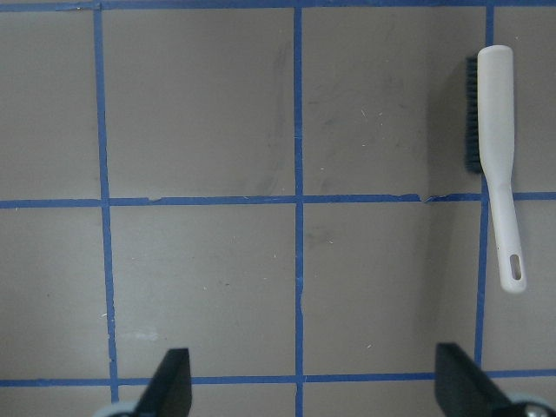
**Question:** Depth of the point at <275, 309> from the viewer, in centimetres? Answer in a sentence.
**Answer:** That's 52.3 cm.

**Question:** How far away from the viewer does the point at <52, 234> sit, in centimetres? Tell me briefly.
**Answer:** 50.8 cm, roughly.

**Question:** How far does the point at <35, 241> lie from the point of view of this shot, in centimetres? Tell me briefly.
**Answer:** 50.9 cm.

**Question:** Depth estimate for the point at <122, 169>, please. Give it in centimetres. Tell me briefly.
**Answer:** Looks like 50.1 cm.

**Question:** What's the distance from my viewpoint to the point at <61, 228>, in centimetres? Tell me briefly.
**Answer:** 50.8 cm, roughly.

